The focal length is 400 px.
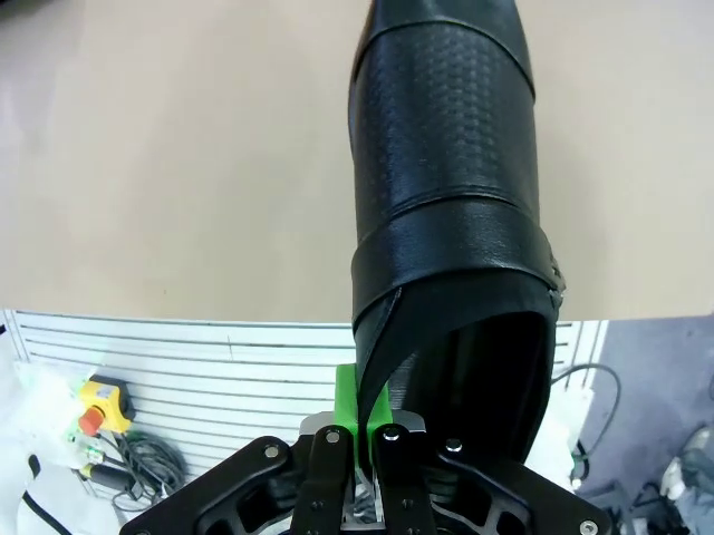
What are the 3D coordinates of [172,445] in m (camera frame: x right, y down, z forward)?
(-0.333, 0.307, 0.634)

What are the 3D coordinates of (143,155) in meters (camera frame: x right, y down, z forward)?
(-0.190, -0.106, 0.315)

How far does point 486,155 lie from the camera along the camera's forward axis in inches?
4.58

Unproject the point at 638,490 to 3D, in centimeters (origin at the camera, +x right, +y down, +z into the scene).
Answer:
(162.0, 124.5, 168.4)

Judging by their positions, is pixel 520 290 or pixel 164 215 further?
pixel 164 215

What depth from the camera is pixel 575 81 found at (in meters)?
0.269

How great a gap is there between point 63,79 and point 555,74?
0.448 metres

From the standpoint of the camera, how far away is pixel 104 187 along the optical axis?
12.91 inches

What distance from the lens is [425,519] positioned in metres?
0.075

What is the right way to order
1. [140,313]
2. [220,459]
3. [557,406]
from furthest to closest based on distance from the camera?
1. [220,459]
2. [557,406]
3. [140,313]

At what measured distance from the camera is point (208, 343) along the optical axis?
0.547m

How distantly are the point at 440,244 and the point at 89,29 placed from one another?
1.281 ft

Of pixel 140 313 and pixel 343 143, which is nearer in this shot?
pixel 343 143

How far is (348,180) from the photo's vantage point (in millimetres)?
315

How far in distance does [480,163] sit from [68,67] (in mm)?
397

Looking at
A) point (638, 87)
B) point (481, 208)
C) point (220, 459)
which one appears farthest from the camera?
point (220, 459)

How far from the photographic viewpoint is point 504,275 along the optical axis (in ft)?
0.318

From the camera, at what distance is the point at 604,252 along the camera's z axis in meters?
0.321

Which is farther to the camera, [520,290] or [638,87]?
[638,87]

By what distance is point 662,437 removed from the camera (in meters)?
1.523

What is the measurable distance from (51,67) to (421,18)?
383mm

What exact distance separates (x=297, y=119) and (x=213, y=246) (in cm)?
13.3

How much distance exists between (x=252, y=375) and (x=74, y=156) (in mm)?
378
